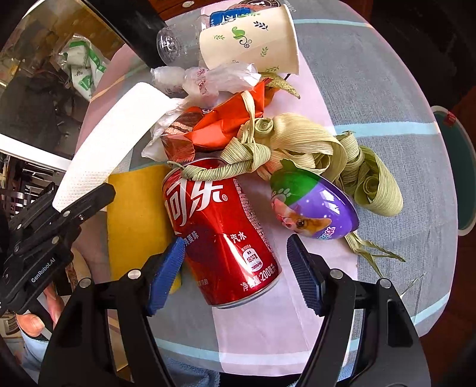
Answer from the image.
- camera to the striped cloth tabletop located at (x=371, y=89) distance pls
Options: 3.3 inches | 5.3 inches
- 5.3 inches
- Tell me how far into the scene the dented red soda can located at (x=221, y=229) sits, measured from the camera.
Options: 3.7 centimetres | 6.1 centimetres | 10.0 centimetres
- 10.0 centimetres
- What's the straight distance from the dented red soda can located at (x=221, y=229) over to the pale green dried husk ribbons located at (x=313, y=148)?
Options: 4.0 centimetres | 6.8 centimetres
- 6.8 centimetres
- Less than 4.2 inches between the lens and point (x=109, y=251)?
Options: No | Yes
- No
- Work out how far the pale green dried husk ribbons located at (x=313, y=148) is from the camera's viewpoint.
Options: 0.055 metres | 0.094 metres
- 0.094 metres
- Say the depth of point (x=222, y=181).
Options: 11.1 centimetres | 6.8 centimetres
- 11.1 centimetres
